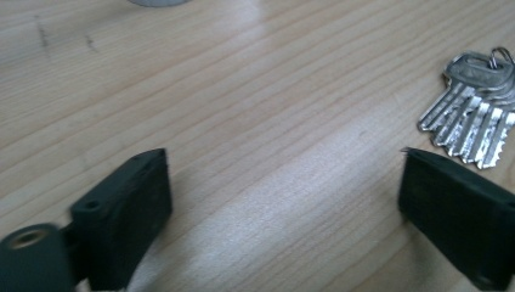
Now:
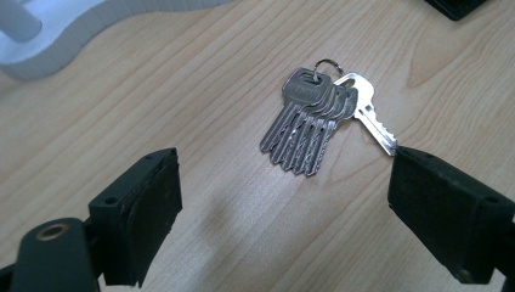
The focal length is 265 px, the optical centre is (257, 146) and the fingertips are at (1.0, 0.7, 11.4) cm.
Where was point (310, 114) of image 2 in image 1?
[487, 100]
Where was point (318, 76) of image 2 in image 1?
[498, 62]
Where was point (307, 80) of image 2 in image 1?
[480, 65]
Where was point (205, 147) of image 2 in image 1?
[349, 113]
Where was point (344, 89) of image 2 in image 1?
out of view
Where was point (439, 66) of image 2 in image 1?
out of view
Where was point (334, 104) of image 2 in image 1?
out of view
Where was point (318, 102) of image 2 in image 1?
[500, 88]
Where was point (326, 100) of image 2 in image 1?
[510, 87]
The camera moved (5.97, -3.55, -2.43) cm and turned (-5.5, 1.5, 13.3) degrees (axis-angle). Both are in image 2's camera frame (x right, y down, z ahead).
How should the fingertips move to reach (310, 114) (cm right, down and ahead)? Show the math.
Match in image 1: (487, 100)
Lens distortion: small
Without the rotation = (487, 100) rotated by (5.5, -1.5, -13.3) degrees = (462, 23)
Disparity in x = 462 - 310 = 152 px
Pixels from centre = 462 - 257 = 205 px
Depth = (focal length * move right - pixels from centre * move ahead) / disparity = (265 * 5.97 - 205 * (-2.43)) / 152 = (1582.05 - (-498.15)) / 152 = 2080.2 / 152 = 13.7 cm
Right of the camera = (x - centre x) * depth / focal length = (310 - 257) * 13.7 / 265 = 2.7 cm
Down from the camera = (y - centre y) * depth / focal length = (114 - 146) * 13.7 / 265 = -1.7 cm
Offset = (right, down, depth) - fingertips = (2.7, -1.7, 13.7) - (1.0, 0.7, 11.4) = (1.7, -2.4, 2.3) cm
Between the fingers? no
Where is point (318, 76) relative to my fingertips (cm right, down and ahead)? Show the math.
Match in image 1: (498, 62)
Lens distortion: small
Without the rotation = (498, 62) rotated by (5.5, -1.5, -13.3) degrees = (467, -19)
Disparity in x = 467 - 318 = 149 px
Pixels from centre = 467 - 257 = 210 px
Depth = (focal length * move right - pixels from centre * move ahead) / disparity = (265 * 5.97 - 210 * (-2.43)) / 149 = (1582.05 - (-510.3)) / 149 = 2092.35 / 149 = 14.0 cm
Right of the camera = (x - centre x) * depth / focal length = (318 - 257) * 14.0 / 265 = 3.2 cm
Down from the camera = (y - centre y) * depth / focal length = (76 - 146) * 14.0 / 265 = -3.7 cm
Offset = (right, down, depth) - fingertips = (3.2, -3.7, 14.0) - (1.0, 0.7, 11.4) = (2.2, -4.4, 2.6) cm
Between the fingers? no
